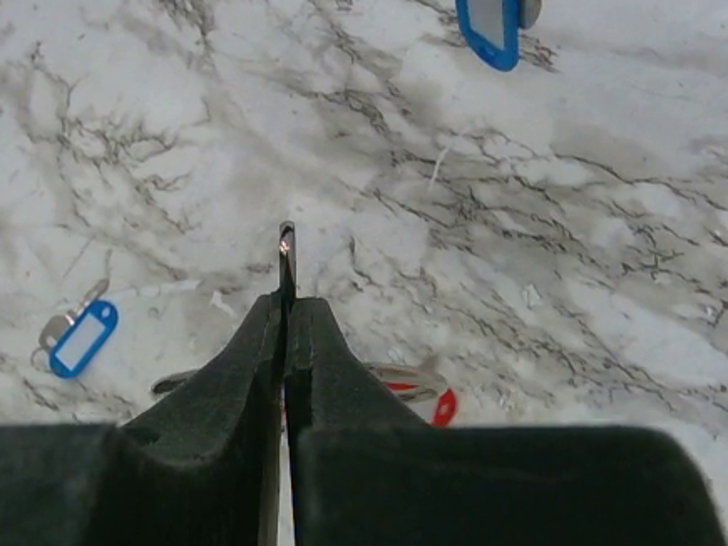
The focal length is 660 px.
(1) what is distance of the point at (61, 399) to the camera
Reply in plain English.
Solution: 14.1 inches.
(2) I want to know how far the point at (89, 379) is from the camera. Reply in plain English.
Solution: I'd estimate 14.0 inches.
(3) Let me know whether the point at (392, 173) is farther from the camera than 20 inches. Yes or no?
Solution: No
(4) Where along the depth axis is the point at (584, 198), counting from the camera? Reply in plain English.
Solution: 12.3 inches or so.
